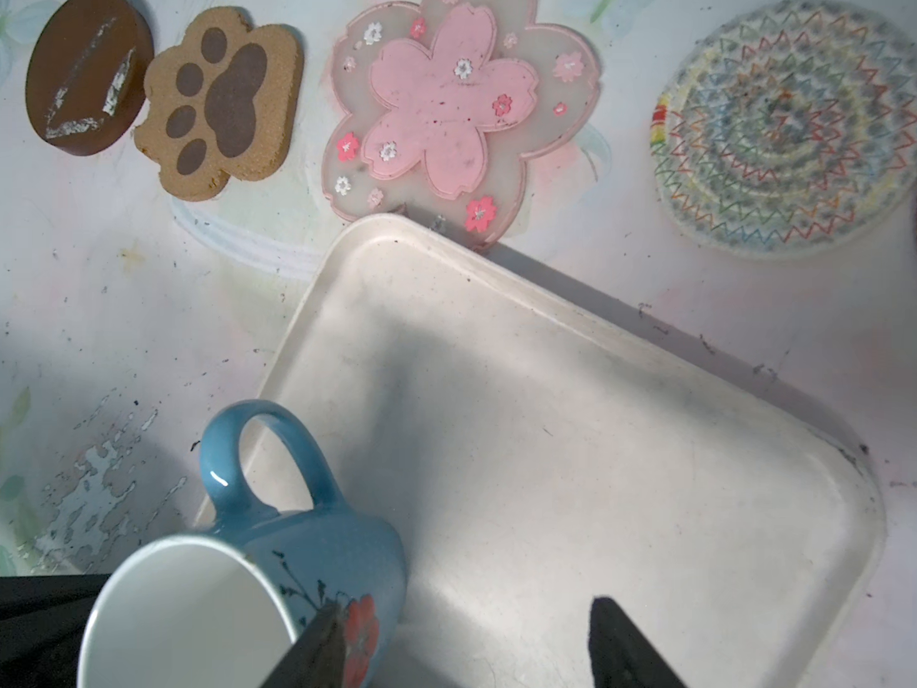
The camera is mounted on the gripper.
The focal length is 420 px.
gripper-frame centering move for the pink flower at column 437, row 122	left by 0.4 inches / up by 4.0 inches
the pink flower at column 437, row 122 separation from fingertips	9.1 inches
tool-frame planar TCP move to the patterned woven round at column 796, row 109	right by 5.8 inches / up by 4.1 inches
